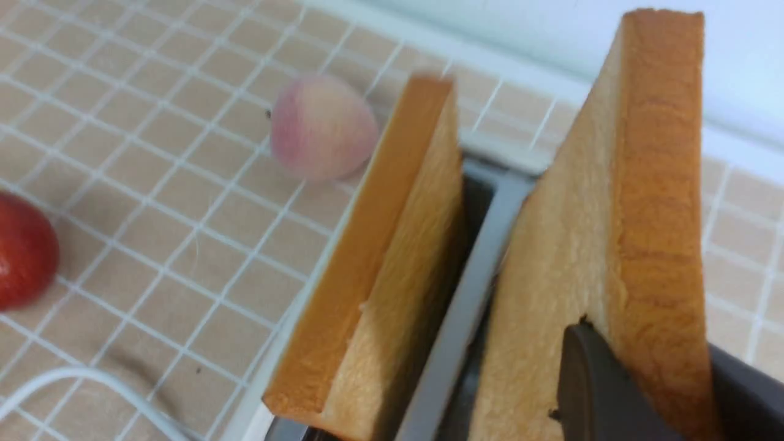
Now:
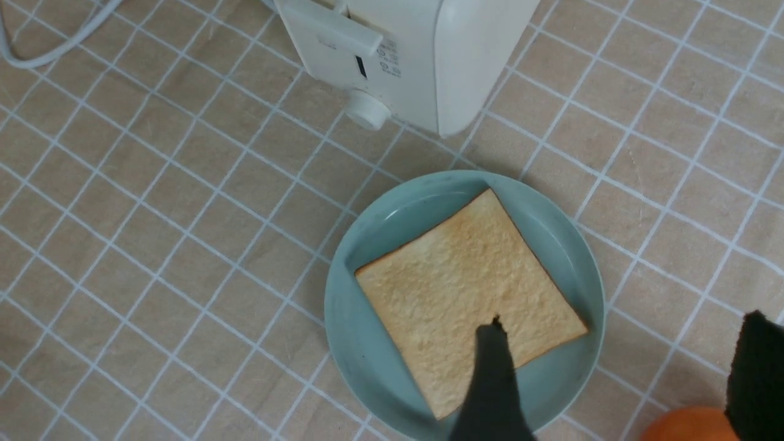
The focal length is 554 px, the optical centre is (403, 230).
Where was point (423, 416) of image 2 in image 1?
out of view
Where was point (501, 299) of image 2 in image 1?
out of view
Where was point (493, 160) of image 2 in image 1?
out of view
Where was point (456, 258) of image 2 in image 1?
out of view
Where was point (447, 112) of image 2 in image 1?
out of view
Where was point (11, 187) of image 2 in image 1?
out of view
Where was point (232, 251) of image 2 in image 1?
out of view
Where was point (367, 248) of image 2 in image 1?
out of view
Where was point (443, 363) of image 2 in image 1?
out of view
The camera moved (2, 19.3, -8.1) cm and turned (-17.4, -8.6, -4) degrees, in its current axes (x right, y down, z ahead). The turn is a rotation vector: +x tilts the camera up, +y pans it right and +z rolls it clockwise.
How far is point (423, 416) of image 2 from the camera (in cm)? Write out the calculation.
Match in image 1: out of view, so can't triangulate
Depth ~ 37.7 cm
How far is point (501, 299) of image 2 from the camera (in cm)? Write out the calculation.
Match in image 1: out of view, so can't triangulate
Depth ~ 36.6 cm
